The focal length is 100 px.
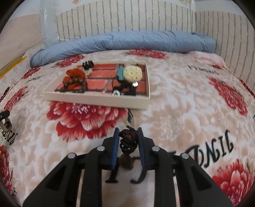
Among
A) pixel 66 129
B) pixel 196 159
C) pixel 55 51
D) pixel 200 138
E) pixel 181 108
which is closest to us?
pixel 196 159

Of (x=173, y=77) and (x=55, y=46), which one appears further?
(x=55, y=46)

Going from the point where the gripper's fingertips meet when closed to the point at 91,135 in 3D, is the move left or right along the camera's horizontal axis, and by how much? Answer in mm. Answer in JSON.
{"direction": "left", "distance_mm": 71}

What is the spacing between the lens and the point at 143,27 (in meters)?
0.883

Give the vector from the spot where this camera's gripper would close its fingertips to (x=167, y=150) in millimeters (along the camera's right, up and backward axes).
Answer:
(68, -42, -17)

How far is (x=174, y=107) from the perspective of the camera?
8.59 inches

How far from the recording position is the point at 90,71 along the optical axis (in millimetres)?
343

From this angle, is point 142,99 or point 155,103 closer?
point 142,99

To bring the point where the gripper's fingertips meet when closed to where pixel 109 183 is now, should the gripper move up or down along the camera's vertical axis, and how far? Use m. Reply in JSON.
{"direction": "down", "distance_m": 0.080}

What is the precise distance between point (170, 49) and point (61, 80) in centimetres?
78.8

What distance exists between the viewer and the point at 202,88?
0.277 m

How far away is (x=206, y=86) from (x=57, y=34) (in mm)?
1612

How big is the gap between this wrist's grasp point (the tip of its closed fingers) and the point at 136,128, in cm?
6.0

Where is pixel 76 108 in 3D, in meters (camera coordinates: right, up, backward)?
(-0.133, -0.011, -0.228)

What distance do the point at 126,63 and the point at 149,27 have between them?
92.9cm

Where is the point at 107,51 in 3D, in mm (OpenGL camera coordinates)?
(-153, 405, -665)

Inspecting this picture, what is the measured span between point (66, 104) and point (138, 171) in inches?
9.51

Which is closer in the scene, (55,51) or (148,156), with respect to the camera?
(148,156)

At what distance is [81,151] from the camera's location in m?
0.147

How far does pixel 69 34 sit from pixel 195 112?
1452mm

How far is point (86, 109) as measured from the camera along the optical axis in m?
0.228

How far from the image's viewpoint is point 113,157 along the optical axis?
0.072 metres

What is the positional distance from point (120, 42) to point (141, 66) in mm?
439

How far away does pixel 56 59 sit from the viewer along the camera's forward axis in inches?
26.40

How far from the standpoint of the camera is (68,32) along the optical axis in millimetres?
828

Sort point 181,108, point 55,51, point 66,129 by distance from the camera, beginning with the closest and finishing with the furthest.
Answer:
point 66,129 → point 181,108 → point 55,51

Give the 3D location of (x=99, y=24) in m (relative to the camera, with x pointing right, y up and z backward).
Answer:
(-0.331, 0.936, -0.835)
